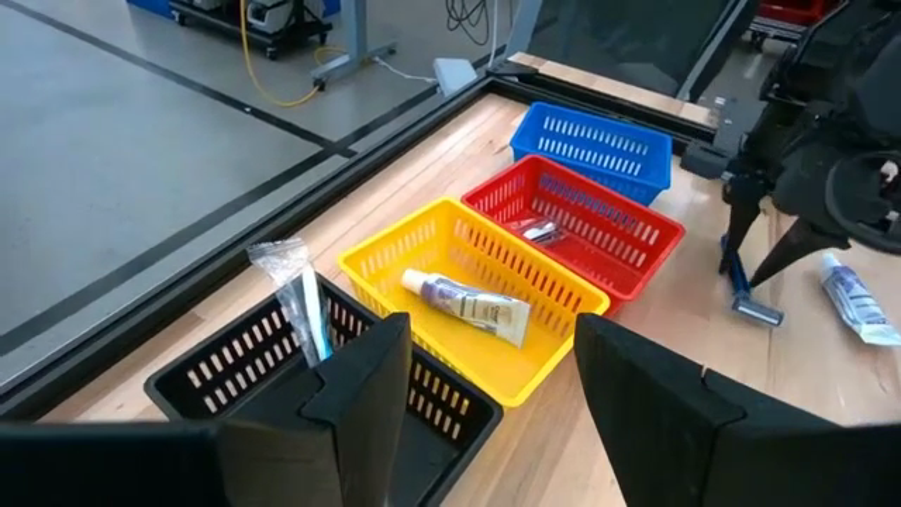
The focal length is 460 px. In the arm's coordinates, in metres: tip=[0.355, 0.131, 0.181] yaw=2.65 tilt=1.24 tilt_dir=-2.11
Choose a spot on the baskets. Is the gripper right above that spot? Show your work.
Baskets: at (486, 275)
Where the gripper would land: below the image
Error right in the image ≈ 0.032 m
Error up in the image ≈ 0.201 m
Image right, in the arm's axes = (cos(yaw), sin(yaw)) = (cos(2.65), sin(2.65)) = (-0.882, 0.472)
Image up, in the arm's axes = (-sin(yaw), cos(yaw)) = (-0.472, -0.882)
Move = error right × image right + error up × image up = 0.032 × (-0.882, 0.472) + 0.201 × (-0.472, -0.882) = (-0.123, -0.162) m
New position = tip + move = (0.355, 0.131) + (-0.123, -0.162) = (0.232, -0.031) m
Length of the move = √((-0.123)² + (-0.162)²) = 0.203 m
Lined up (within 0.02 m)? 0.203 ≥ 0.02, so no
